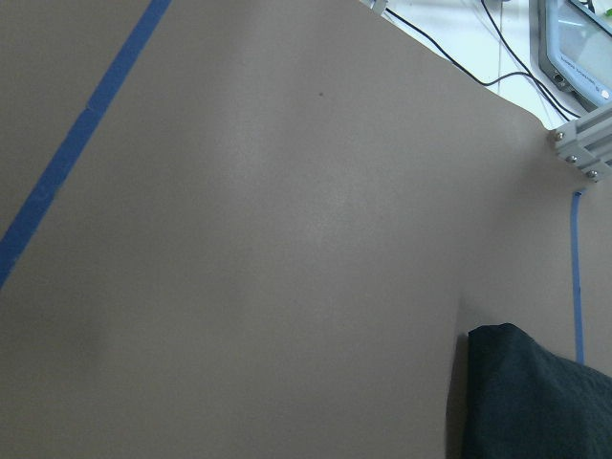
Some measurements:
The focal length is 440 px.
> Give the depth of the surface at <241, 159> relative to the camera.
Roughly 27.3 cm from the viewpoint.
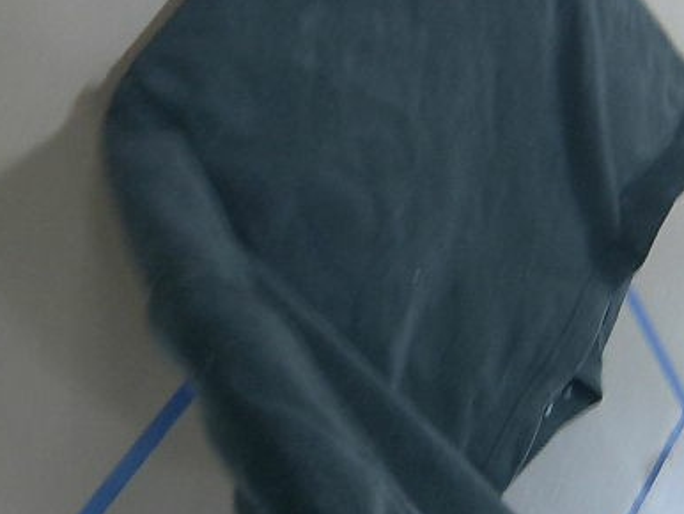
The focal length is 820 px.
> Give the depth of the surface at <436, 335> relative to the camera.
Roughly 45.4 cm from the viewpoint.
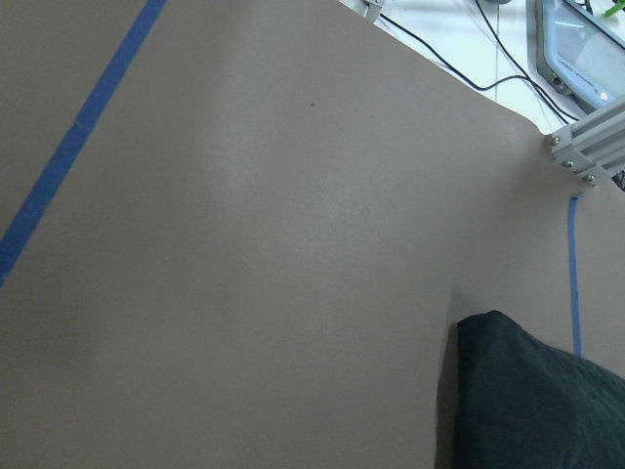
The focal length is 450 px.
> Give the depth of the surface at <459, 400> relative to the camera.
Roughly 30.0 cm from the viewpoint.
